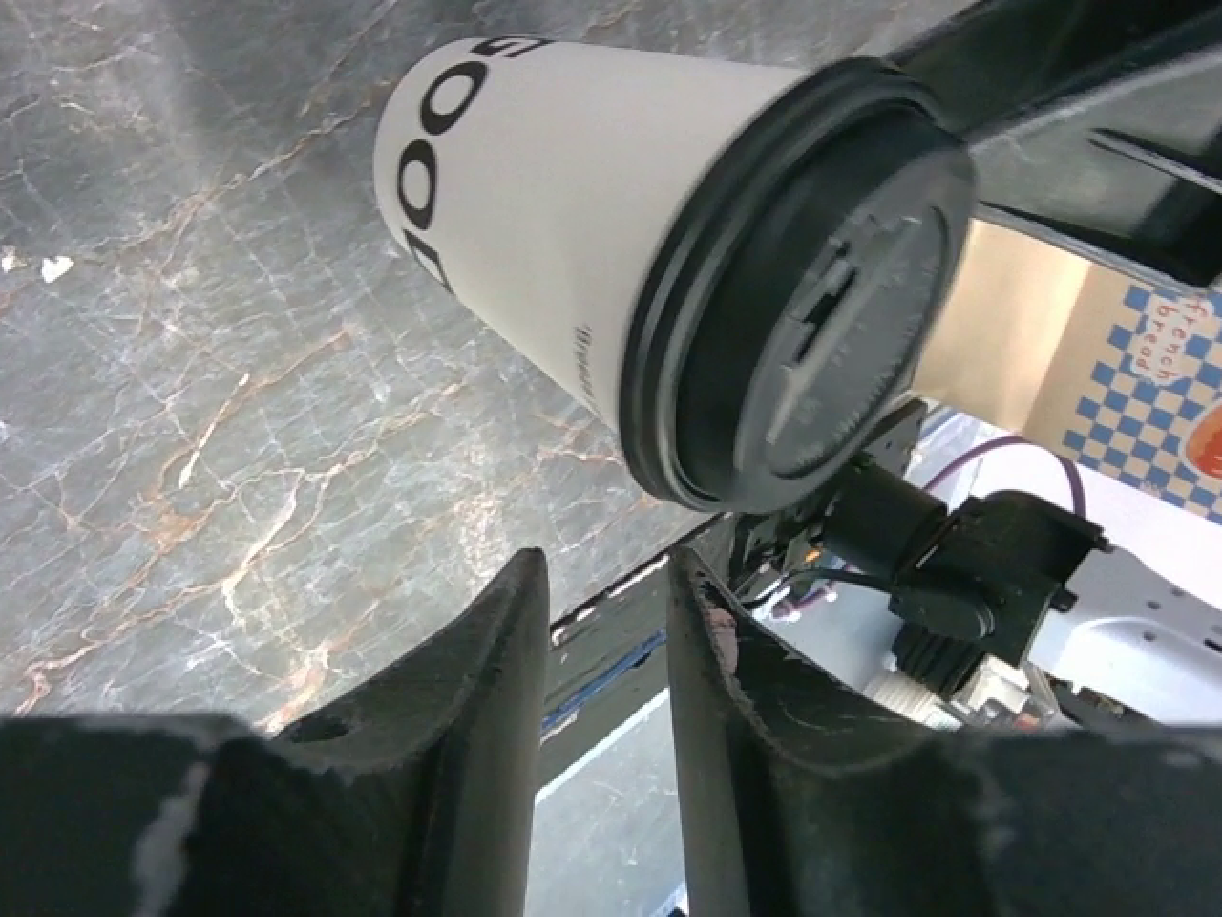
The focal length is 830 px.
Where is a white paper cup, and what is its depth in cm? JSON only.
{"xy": [650, 201], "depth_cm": 12.6}
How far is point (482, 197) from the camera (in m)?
0.16
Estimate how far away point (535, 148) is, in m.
0.15
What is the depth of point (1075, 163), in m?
0.18
